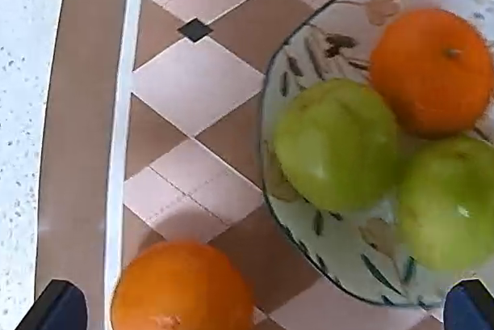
If the arm reached for the image centre instead of the green apple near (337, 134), which way would it be off from the green apple, left or right?
A: right
B: left
Answer: B
After releasing the green apple, which way in the camera image should the wrist move to get to the bright orange near (180, 306), right or left?
A: right
B: left
Answer: B
Scanning this photo from bottom to top, which do you reach first, the bright orange near (180, 306) or the green apple?
A: the green apple
B: the bright orange
Answer: B
If you slide a card upward over the picture from the bottom, which of the green apple or the bright orange near (180, 306) disappears sooner?
A: the green apple
B: the bright orange
Answer: B
